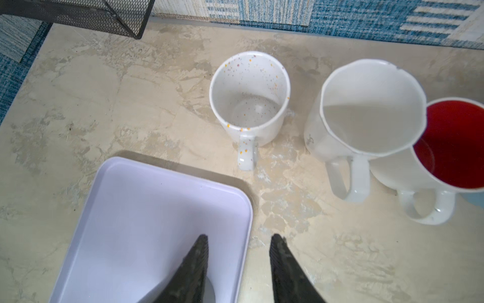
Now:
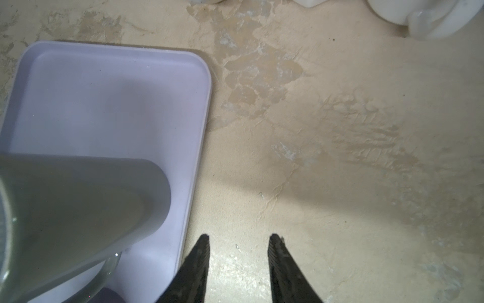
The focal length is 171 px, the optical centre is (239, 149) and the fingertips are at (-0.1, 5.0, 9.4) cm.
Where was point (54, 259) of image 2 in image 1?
out of view
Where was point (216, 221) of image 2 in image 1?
out of view
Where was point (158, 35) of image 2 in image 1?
[209, 161]
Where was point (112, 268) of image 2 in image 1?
out of view
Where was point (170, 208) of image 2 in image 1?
out of view
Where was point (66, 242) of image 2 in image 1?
out of view
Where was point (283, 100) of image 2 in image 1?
[306, 231]
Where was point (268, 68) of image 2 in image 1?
[294, 203]
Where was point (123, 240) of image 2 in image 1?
out of view
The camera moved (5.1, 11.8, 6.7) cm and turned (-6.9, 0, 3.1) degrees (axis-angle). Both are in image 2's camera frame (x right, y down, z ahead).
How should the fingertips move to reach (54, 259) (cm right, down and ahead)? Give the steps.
Match in image 1: out of view, so can't triangulate
Depth ≈ 8.7 cm
Right of the camera ≈ -9.5 cm
Down from the camera ≈ 5.3 cm
From the fingertips = (right, down, depth) - fingertips = (-9.5, 5.3, 8.7) - (-0.1, 5.0, 9.4) = (-9.4, 0.3, -0.7) cm
If I closed now, would that point be between the fingertips? no
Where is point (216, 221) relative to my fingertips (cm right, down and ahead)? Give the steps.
Match in image 1: out of view, so can't triangulate
Depth ≈ 17.5 cm
Right of the camera ≈ -2.3 cm
Down from the camera ≈ 6.9 cm
From the fingertips = (right, down, depth) - fingertips = (-2.3, 6.9, 17.5) - (-0.1, 5.0, 9.4) = (-2.2, 1.9, 8.1) cm
If I closed now, would that point be between the fingertips? no
